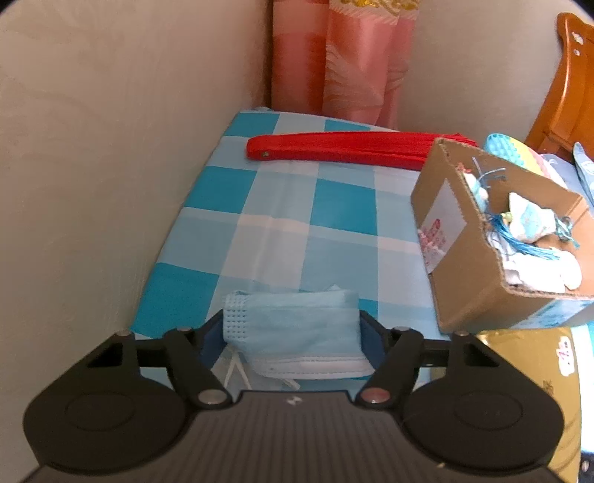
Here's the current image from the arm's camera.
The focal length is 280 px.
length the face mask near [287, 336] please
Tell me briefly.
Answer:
Best guess, 6.3 centimeters.
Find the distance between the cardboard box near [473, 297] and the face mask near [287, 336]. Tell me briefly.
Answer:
I'd say 10.8 centimeters.
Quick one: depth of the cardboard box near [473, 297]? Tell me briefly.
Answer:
About 13.4 centimeters.
